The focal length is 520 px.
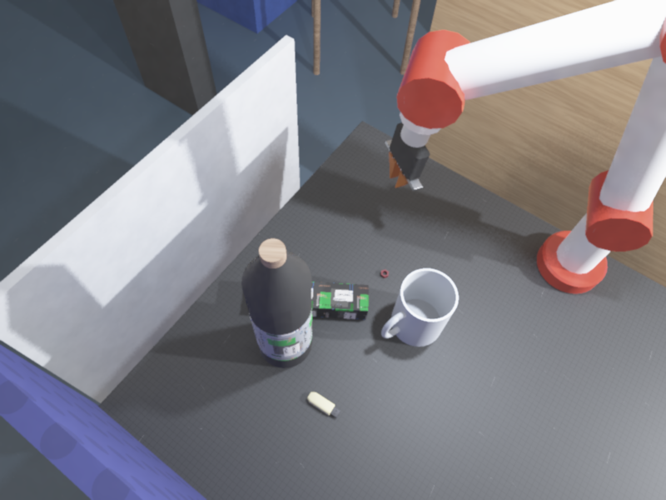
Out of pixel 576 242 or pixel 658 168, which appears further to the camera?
pixel 576 242

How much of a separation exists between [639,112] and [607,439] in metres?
0.49

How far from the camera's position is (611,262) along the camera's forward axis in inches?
37.35

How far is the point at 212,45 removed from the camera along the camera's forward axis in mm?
2323

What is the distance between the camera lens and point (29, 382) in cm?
46.6

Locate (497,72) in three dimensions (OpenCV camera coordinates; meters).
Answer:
(0.195, -0.209, 0.613)

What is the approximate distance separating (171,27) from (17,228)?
2.910 ft

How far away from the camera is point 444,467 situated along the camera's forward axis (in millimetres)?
769

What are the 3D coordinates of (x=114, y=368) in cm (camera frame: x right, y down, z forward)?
(-48.9, 26.6, 116.1)

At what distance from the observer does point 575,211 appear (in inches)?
51.91

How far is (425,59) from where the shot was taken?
65.5 cm

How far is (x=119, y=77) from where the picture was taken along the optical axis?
2.21m

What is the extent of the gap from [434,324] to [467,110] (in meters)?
0.72

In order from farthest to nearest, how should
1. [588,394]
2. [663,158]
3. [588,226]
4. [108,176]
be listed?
[108,176] > [588,394] > [588,226] > [663,158]

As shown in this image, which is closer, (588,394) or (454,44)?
(454,44)

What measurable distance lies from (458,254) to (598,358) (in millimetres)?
285

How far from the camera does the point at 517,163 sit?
1.32 meters
